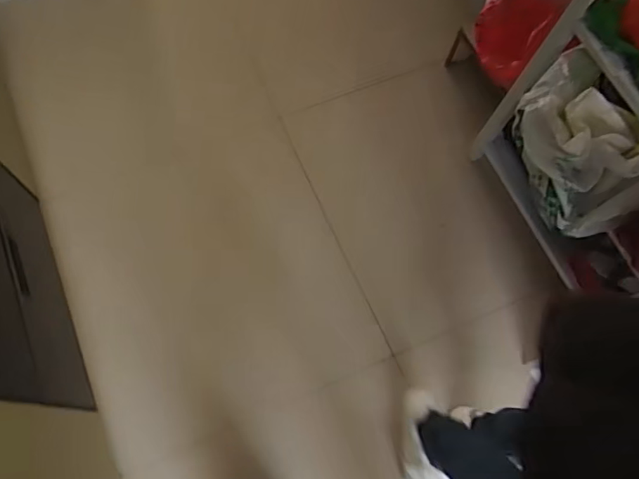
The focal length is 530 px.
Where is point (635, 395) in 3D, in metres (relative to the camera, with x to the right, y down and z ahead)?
(0.225, 0.111, 0.395)

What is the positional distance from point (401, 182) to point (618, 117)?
2.698 ft

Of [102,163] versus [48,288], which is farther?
[102,163]

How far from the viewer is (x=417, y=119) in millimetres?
1786

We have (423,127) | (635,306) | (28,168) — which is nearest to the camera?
(635,306)

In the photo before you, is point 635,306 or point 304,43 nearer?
point 635,306

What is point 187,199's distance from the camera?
64.02 inches

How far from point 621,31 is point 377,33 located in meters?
1.132

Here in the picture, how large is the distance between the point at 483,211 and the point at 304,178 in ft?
1.697

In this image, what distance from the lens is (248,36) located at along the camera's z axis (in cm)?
227.4

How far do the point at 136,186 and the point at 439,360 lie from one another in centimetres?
104.6

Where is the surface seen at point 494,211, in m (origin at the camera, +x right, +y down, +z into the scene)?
(0.484, -0.079, 1.512)

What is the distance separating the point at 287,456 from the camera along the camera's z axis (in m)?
1.379

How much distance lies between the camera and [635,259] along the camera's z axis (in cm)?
116.0

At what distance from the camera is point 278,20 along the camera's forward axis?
2242 mm

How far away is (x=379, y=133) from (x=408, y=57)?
317 mm

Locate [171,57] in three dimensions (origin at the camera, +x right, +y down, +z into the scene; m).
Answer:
(-0.591, -0.726, 2.105)

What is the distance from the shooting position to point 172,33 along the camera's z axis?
6.831ft

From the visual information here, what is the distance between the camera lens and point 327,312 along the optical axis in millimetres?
1423

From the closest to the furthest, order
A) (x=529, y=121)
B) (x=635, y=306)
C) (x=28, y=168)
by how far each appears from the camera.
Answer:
(x=635, y=306)
(x=529, y=121)
(x=28, y=168)

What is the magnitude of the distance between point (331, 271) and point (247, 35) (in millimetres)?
1323

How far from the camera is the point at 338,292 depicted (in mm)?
1426
